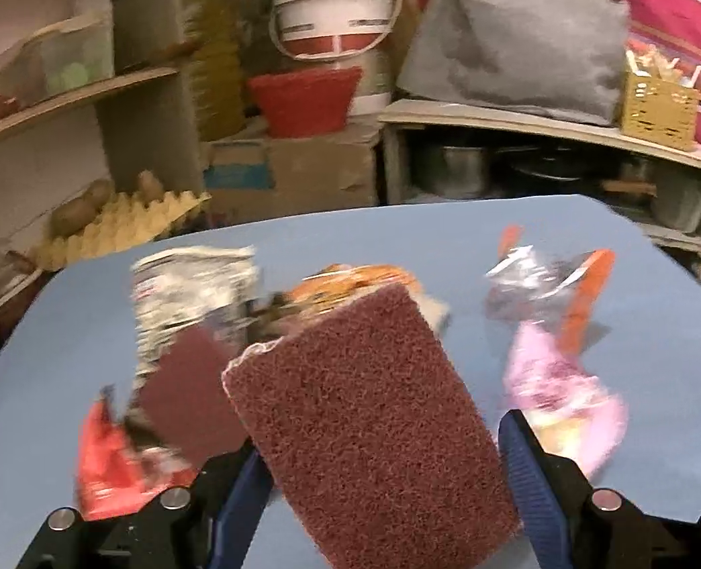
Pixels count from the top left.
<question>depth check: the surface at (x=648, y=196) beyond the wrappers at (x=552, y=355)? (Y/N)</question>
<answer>Y</answer>
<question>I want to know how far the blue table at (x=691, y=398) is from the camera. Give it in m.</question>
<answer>I'd estimate 0.202 m.</answer>
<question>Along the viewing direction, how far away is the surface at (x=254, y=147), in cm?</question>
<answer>Somewhere near 73.4 cm.</answer>
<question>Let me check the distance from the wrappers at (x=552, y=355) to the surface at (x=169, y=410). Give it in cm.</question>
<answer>Roughly 20.9 cm in a straight line.</answer>
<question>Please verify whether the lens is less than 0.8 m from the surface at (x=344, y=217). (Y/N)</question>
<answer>Y</answer>
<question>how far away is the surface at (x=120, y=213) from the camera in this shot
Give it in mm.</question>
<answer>That's 740 mm.</answer>
